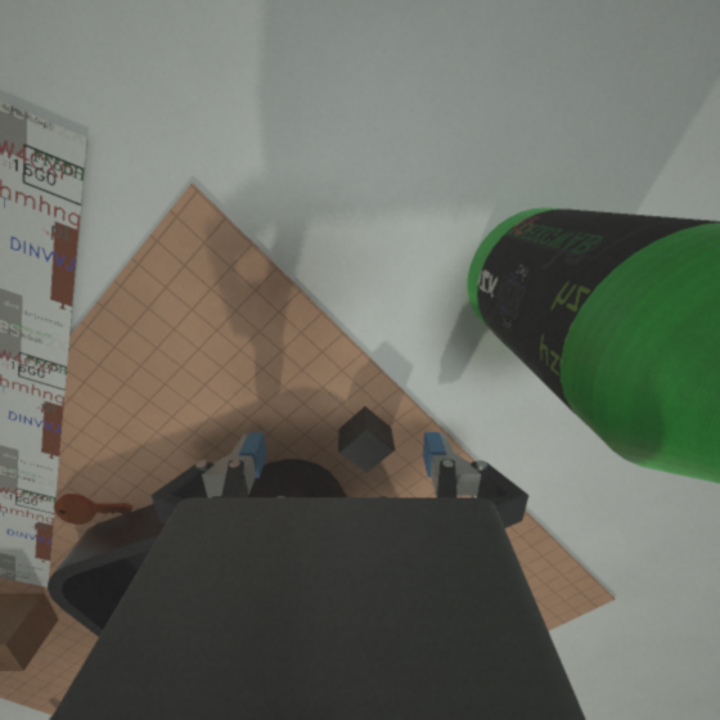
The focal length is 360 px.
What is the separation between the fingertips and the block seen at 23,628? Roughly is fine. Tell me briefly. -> It's 26 centimetres.
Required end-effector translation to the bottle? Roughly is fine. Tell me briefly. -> 6 centimetres to the right, 9 centimetres up and 8 centimetres back in the hand's frame.
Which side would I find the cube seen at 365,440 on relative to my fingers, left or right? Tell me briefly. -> right
